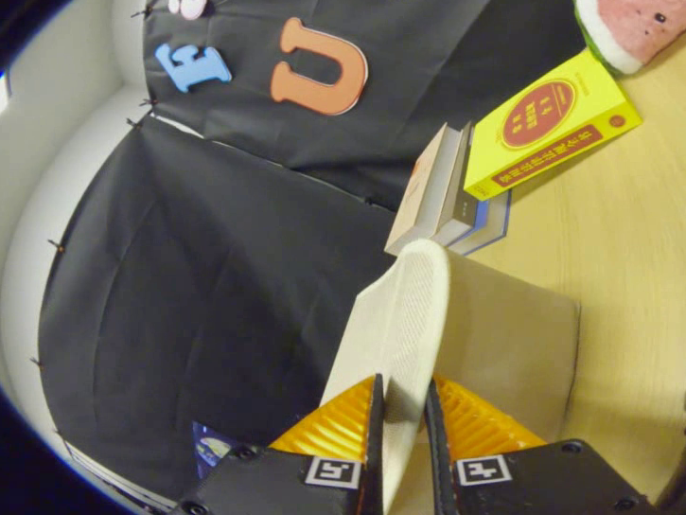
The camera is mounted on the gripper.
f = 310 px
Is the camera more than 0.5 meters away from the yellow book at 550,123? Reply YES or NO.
NO

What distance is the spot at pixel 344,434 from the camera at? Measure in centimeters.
about 9.0 centimeters

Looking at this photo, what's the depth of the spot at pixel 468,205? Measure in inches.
about 17.3 inches

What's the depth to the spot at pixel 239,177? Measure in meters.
about 1.082 meters

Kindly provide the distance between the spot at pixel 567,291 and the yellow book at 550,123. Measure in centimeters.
about 23.8 centimeters

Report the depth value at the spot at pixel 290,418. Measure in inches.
about 39.9 inches

